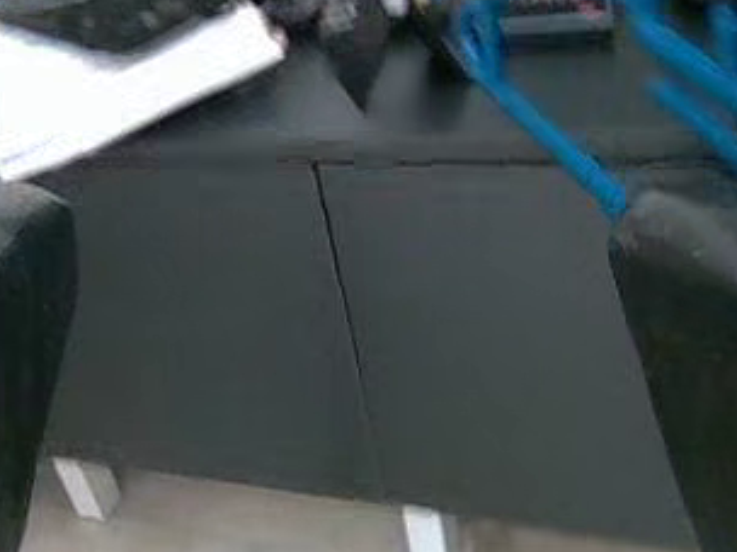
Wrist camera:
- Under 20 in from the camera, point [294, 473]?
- no
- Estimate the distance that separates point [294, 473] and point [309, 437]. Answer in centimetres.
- Roughly 4.5 cm.
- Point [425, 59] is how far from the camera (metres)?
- Somewhere near 0.697 m.
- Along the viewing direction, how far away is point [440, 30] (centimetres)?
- Around 70.2 cm.
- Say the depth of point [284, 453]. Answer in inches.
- Estimated at 32.5 in.
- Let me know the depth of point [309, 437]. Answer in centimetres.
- Maybe 80.9 cm.
